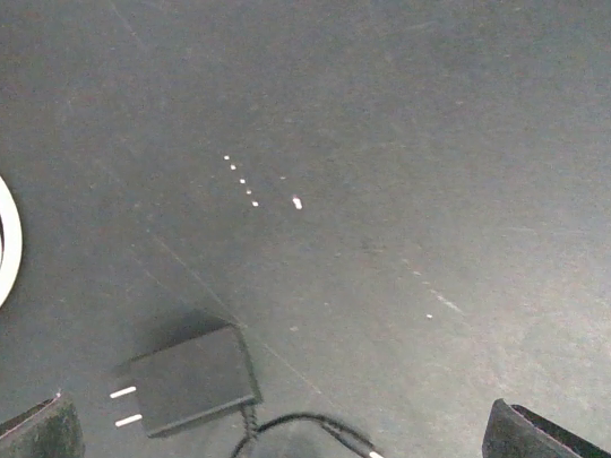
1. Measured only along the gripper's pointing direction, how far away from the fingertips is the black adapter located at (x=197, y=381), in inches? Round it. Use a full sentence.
Counting only the direction the gripper points, the black adapter located at (x=197, y=381) is ahead of the jaw tips by 3 in.
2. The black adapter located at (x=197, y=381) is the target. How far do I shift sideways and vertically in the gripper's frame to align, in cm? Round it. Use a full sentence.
To center the black adapter located at (x=197, y=381) on the tool axis, the gripper moves 4 cm left and 5 cm down.
